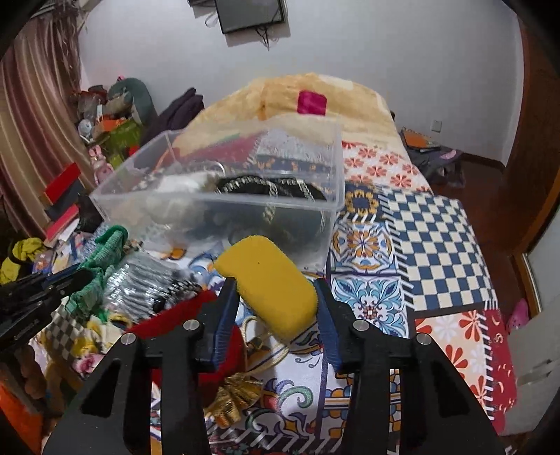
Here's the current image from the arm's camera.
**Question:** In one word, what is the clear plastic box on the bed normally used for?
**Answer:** Storage

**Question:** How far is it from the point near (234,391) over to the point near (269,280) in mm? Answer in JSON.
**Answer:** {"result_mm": 73}

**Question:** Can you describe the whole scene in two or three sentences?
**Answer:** A bed with a colourful patchwork cover stands against a pale wall, with a curtain on the left and a dark brown area on the right. A clear plastic box with a few items inside sits on the bed, and several pieces of cloth lie in front of it. Black gripper fingers reach in from the bottom, and another black gripper and part of a hand are at the left edge.

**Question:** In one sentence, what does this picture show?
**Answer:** A black gripper is holding a yellow-orange item above a bed with a patchwork cover, with a clear plastic box behind it.

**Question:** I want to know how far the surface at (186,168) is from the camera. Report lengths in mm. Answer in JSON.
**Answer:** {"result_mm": 328}

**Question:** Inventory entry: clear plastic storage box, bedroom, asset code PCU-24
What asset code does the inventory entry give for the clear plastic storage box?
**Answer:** PCU-24

